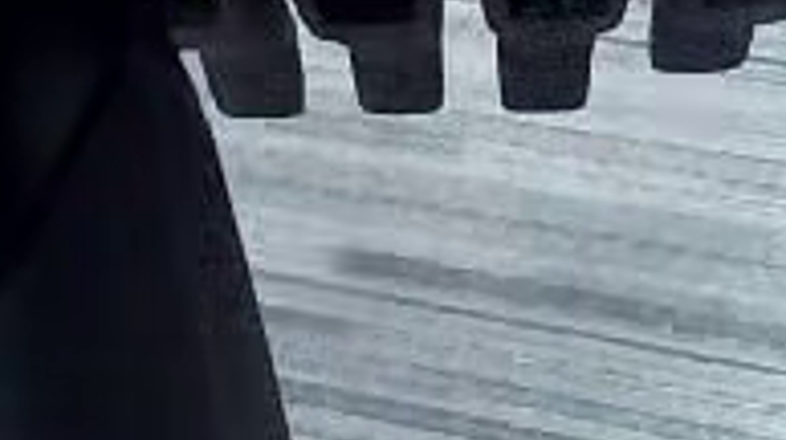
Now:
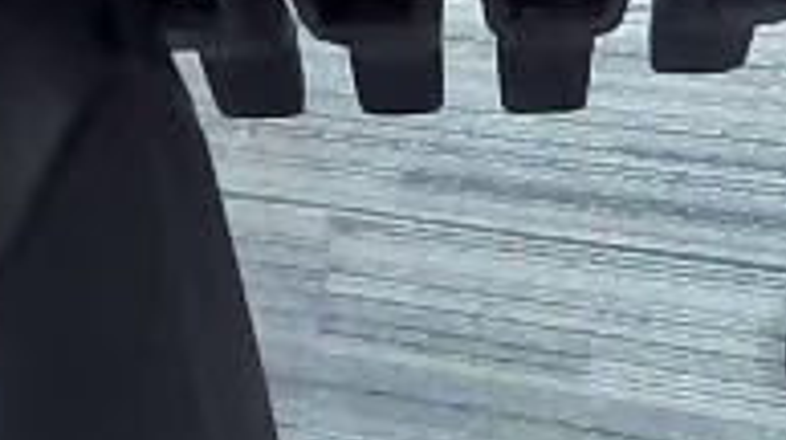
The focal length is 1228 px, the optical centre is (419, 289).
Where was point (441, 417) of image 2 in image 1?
[313, 208]
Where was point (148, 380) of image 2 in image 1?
on the gripper
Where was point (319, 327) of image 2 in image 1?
hidden
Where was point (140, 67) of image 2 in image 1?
on the gripper
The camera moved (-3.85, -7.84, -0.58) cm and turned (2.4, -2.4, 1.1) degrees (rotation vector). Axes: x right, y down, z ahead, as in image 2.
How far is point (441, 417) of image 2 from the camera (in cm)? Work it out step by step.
Match in image 1: (313, 208)
Lens distortion: small
With the camera's turn undone = (313, 208) rotated by (-2.4, 2.4, -1.1) degrees = (364, 261)
Parallax in y = 261 - 417 = -156 px
Pixels from centre = 261 - 289 = -28 px
Depth = (focal length · move down - pixels from centre · move ahead) / parallax = (1228 · (-7.84) - (-28) · (-0.58)) / (-156) = (-9627.52 - 16.24) / (-156) = -9643.76 / (-156) = 61.8 cm
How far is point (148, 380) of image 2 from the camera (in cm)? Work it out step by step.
Match in image 1: it moves with the camera, so can't triangulate
Depth ≈ 6.1 cm
